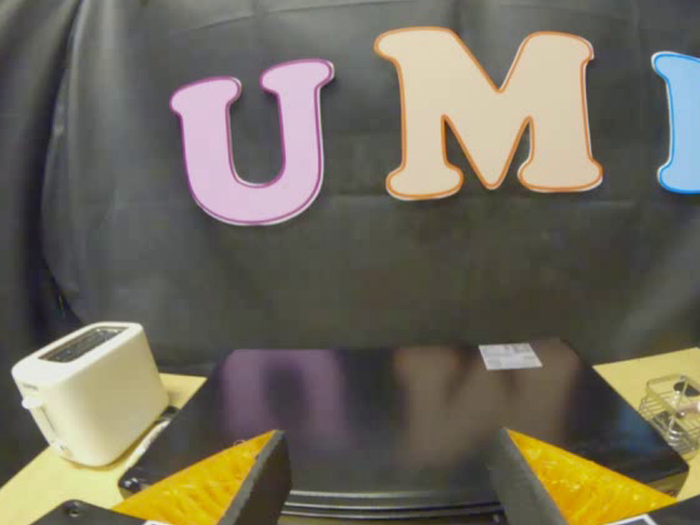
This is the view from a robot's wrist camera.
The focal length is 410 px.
- Say which is more distant from the camera: the spot at pixel [66, 402] or the toaster oven at pixel [402, 410].
- The spot at pixel [66, 402]
- For this photo, is the spot at pixel [574, 162] or the white pop-up toaster at pixel [89, 391] closer to the camera?
- The white pop-up toaster at pixel [89, 391]
- Which is farther away in this picture, the spot at pixel [566, 31] or the spot at pixel [689, 490]?
- The spot at pixel [566, 31]
- What depth would a depth sensor at the camera report for the spot at pixel [333, 336]? (Unit: cm)
- Around 72.4 cm
- Based on this photo, what's the distance between the spot at pixel [66, 402] and the toaster oven at pixel [402, 410]? (Unit: cm)
- Around 41.9 cm
